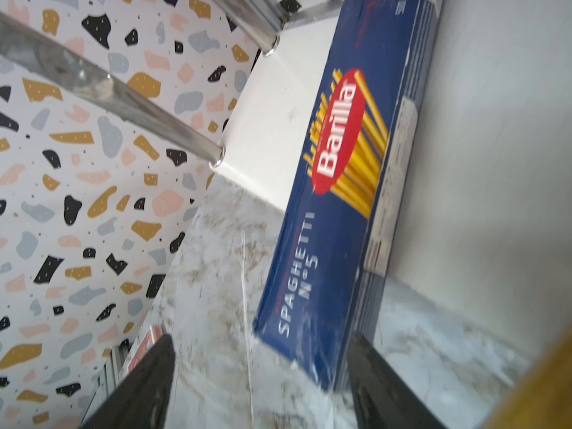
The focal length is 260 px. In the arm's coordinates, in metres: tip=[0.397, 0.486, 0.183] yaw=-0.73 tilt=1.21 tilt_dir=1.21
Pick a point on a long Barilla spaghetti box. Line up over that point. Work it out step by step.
Long Barilla spaghetti box: at (321, 299)
Going straight down, the gripper lands at: (337, 355)
Gap right in the image ≈ -0.001 m
Gap up in the image ≈ 0.024 m
Image right, in the arm's axes = (cos(yaw), sin(yaw)) = (cos(-0.73), sin(-0.73)) = (0.745, -0.667)
Image up, in the arm's axes = (-sin(yaw), cos(yaw)) = (0.667, 0.745)
Move = gap right · image right + gap up · image up = -0.001 · (0.745, -0.667) + 0.024 · (0.667, 0.745) = (0.015, 0.019) m
Target = tip + move = (0.397, 0.486) + (0.015, 0.019) = (0.412, 0.505) m
Distance to move = √(0.015² + 0.019²) = 0.024 m
Lined up already (within 0.02 m)? 0.024 ≥ 0.02, so no
